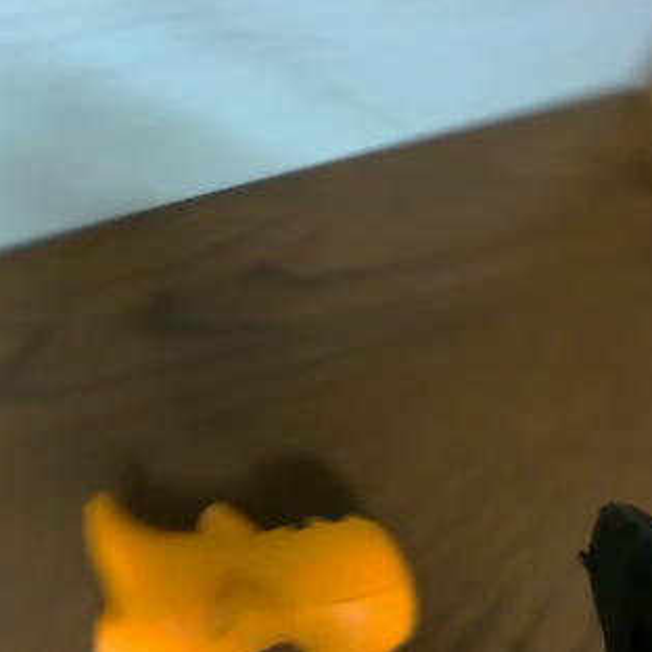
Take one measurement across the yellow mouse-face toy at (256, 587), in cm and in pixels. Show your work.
Actual size ≈ 13.9 cm
Endpoints: (103, 587), (412, 587)
Size in pixels = 412 - 103 = 309 px
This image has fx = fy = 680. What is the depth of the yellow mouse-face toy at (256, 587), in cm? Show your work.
Distance from the camera = focal length × actual size / size in pixels = 680 × 13.9 / 309 = 30.6 cm
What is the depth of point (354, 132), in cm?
49.5
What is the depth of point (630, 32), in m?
0.54
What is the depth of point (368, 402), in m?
0.40
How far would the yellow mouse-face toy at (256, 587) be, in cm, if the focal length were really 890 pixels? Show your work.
Distance from the camera = focal length × actual size / size in pixels = 890 × 13.9 / 309 = 40.0 cm
